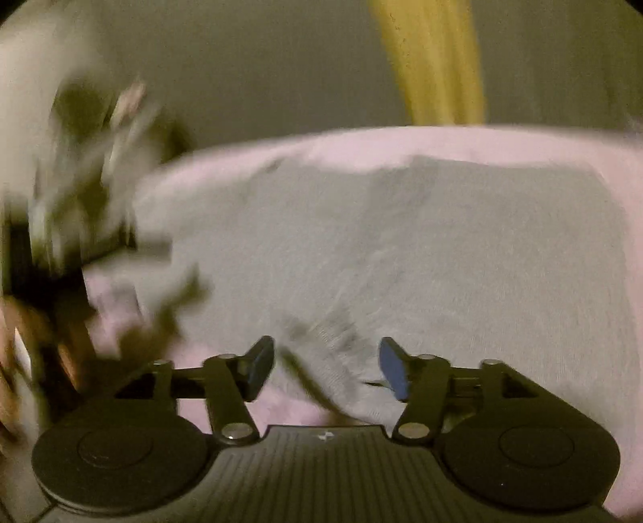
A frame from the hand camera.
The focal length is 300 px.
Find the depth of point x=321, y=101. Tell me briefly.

Point x=321, y=101 has a depth from the camera of 107.7 cm.

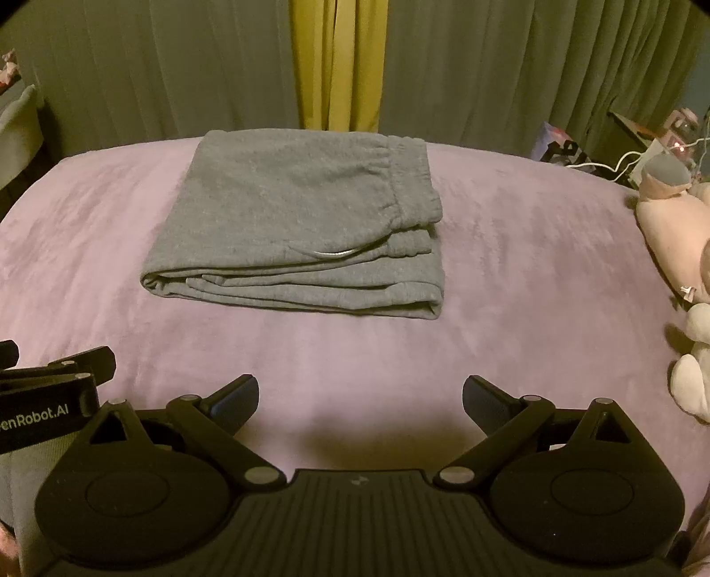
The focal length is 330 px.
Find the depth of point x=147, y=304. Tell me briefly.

Point x=147, y=304 has a depth from the camera of 33.4 cm.

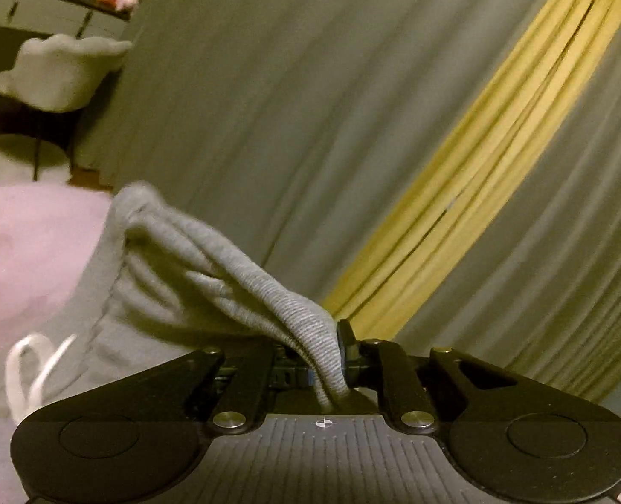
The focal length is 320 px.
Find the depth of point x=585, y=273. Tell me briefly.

Point x=585, y=273 has a depth from the camera of 89.1 cm.

